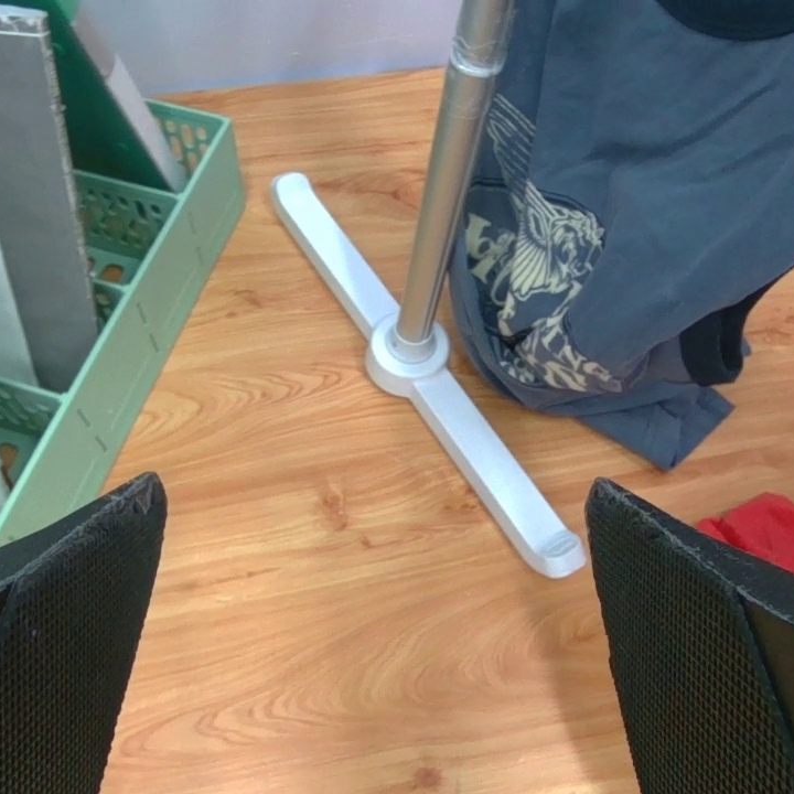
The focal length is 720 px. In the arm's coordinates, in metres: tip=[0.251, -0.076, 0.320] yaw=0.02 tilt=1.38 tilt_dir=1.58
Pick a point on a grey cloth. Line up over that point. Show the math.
Grey cloth: pixel (684, 147)
Going straight down, the gripper lands at: (355, 693)
Gap right in the image ≈ 0.132 m
Gap up in the image ≈ 0.186 m
Image right, in the arm's axes = (cos(yaw), sin(yaw)) = (cos(0.02), sin(0.02)) = (1.000, 0.020)
Image up, in the arm's axes = (-sin(yaw), cos(yaw)) = (-0.020, 1.000)
Move = gap right × image right + gap up × image up = 0.132 × (1.000, 0.020) + 0.186 × (-0.020, 1.000) = (0.128, 0.189) m
New position = tip + move = (0.251, -0.076) + (0.128, 0.189) = (0.379, 0.113) m
Distance to move = √(0.128² + 0.189²) = 0.228 m
Lined up to begin with (within 0.02 m)? 0.228 ≥ 0.02, so no
